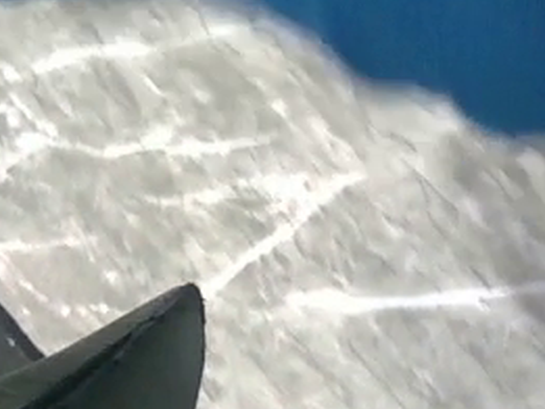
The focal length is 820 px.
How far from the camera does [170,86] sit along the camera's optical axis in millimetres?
229

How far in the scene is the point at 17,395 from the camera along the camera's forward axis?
101 millimetres

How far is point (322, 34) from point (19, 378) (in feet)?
0.376

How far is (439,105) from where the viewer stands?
19.4 centimetres

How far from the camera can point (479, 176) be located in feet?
0.646

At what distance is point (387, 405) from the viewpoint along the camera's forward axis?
24.2 centimetres

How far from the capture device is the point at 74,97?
246 mm

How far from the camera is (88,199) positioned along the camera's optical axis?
0.261 metres

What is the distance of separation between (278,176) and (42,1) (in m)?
0.081

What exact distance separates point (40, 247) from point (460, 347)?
0.141 meters

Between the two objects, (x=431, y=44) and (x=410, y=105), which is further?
(x=410, y=105)

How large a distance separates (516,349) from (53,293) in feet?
0.512

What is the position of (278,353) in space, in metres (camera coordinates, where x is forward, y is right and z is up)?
(0.253, 0.002, -0.045)

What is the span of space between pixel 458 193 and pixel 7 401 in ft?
0.427

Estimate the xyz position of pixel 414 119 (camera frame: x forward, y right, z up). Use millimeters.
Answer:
(199, 35, 21)

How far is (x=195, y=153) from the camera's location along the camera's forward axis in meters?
0.235

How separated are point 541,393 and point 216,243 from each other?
0.102 meters

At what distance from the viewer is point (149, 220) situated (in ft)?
0.832

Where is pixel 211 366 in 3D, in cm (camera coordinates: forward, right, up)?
(26.9, -1.8, -5.2)

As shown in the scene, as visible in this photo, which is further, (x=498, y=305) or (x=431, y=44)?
(x=498, y=305)
